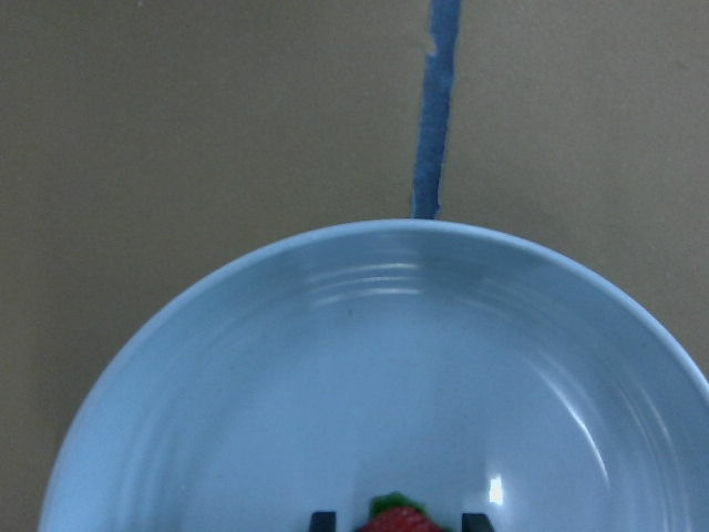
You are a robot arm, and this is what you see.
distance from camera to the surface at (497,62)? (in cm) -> 16.4
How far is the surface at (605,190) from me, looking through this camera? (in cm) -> 16.4
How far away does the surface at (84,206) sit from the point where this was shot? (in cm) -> 16.2
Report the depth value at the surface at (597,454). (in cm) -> 15.9
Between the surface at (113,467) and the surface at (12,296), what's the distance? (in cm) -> 6.5
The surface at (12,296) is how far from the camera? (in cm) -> 16.2
